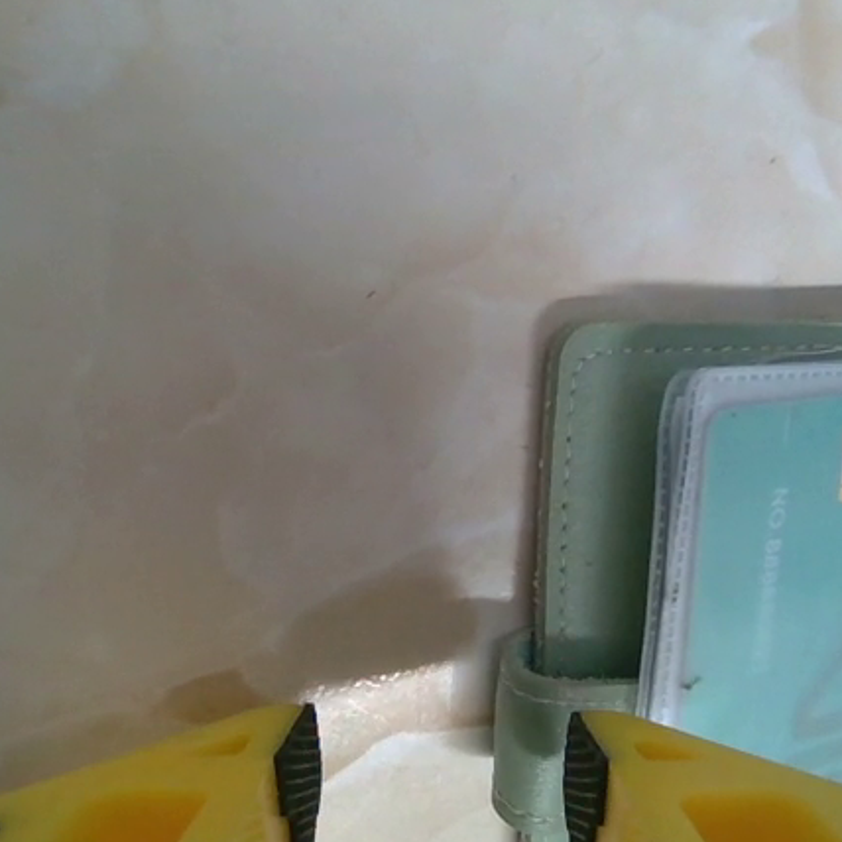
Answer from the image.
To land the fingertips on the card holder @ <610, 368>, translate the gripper 21 mm to the right, 39 mm up and 25 mm forward.
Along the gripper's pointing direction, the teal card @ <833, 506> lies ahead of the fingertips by 24 mm.
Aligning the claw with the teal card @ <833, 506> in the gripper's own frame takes 53 mm to the right and 20 mm up.
